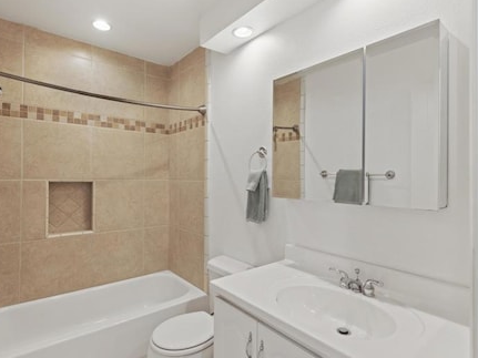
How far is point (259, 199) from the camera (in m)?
1.78
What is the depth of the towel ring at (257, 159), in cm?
182.3
